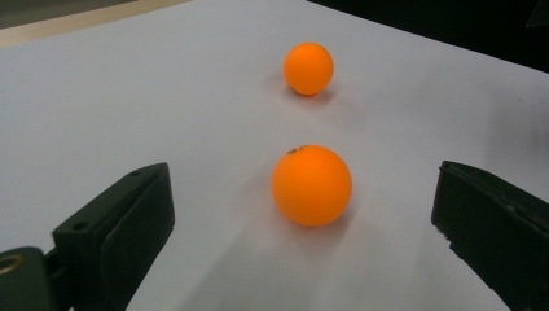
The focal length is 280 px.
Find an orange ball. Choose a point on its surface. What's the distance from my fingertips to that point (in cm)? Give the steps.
Where the fingertips would meet: pixel (298, 174), depth ≈ 11.4 cm
Orange ball: pixel (311, 185), depth ≈ 12.5 cm
Forward = object depth − fingertip depth = 12.5 − 11.4 = 1.1 cm
Right of the fingertips ≈ 0.7 cm
Down from the fingertips ≈ 0.6 cm
Straight-line distance = √(forward² + right² + down²) = √(1.1² + 0.7² + 0.6²) = 1.4 cm
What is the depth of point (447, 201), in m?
0.080
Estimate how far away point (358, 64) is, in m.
0.284
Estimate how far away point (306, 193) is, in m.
0.126
